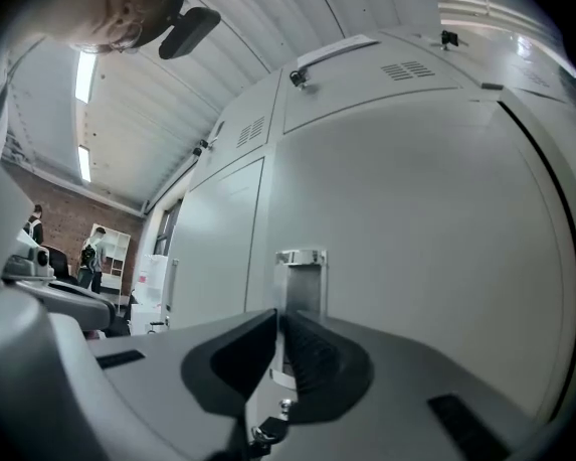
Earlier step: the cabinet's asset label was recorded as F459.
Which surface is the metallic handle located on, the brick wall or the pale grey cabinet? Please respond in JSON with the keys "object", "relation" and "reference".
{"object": "metallic handle", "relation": "on", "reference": "pale grey cabinet"}
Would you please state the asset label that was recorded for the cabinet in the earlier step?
The asset label recorded for the cabinet was F459.
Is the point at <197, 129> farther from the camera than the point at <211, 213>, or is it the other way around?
point at <197, 129>
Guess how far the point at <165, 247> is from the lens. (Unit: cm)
240.9
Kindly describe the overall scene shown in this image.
The view looks past a gripper with dark fingers towards tall, pale grey cabinets with flat doors and a metallic handle. In the background on the left, people stand in a room with a brick wall and a white shelving unit. Bright elongated lights are mounted on the ceiling above.
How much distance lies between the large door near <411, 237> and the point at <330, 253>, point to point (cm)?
7.0
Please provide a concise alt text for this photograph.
A robot gripper's dark fingers point towards the handle of a tall, pale grey cabinet in an indoor workspace.
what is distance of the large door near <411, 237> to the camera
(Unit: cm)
10.4
